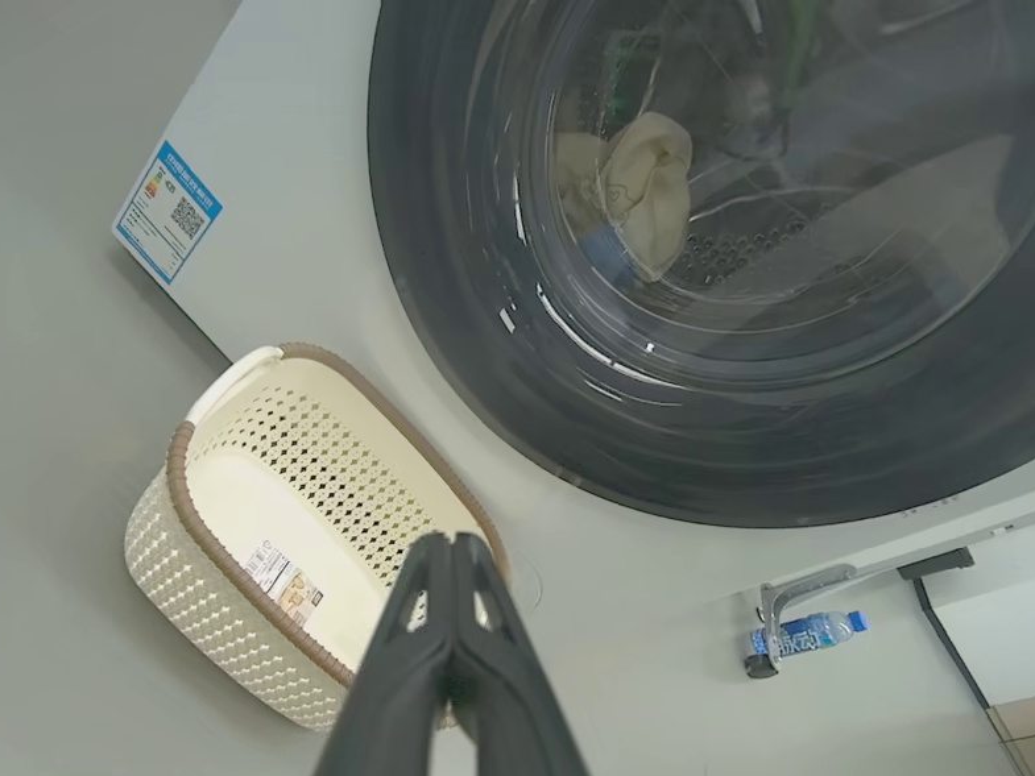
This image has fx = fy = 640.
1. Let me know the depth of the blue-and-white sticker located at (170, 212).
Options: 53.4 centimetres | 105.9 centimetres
53.4 centimetres
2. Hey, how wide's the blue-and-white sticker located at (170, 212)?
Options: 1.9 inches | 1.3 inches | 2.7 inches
2.7 inches
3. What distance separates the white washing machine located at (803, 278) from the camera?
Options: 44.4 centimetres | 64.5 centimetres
44.4 centimetres
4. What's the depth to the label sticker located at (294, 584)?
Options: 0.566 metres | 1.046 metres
0.566 metres
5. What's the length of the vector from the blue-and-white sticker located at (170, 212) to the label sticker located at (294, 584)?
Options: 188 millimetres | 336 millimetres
336 millimetres
